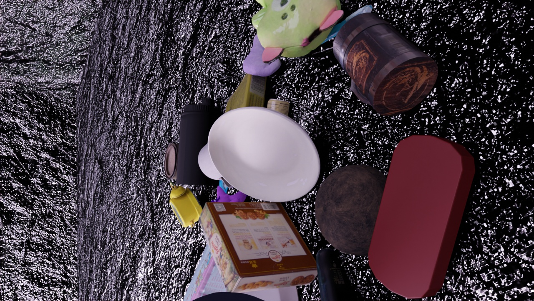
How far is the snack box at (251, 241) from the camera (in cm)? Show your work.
Opposite edges: (204, 206), (316, 276)
Physical span across the view ≈ 20.2 cm
Span in the image = √((316 - 204)² + (276 - 206)²) = 132 px
Focal length ≈ 380 px
Distance = focal length · physical span / span in the image = 380 · 20.2 / 132 = 58.2 cm
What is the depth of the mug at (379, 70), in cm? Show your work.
Opposite edges: (338, 31), (422, 100)
Physical span across the view ≈ 13.3 cm
Span in the image = √((422 - 338)² + (100 - 31)²) = 109 px
Distance = focal length · physical span / span in the image = 380 · 13.3 / 109 = 46.4 cm
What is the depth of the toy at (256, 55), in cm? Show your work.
Opposite edges: (257, 35), (242, 68)
Physical span across the view ≈ 6.7 cm
Span in the image = √((257 - 242)² + (68 - 35)²) = 36 px
Distance = focal length · physical span / span in the image = 380 · 6.7 / 36 = 70.7 cm
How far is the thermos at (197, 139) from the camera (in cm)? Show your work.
Opposite edges: (204, 98), (198, 185)
Physical span across the view ≈ 19.8 cm
Span in the image = √((204 - 198)² + (185 - 98)²) = 87 px
Distance = focal length · physical span / span in the image = 380 · 19.8 / 87 = 86.5 cm
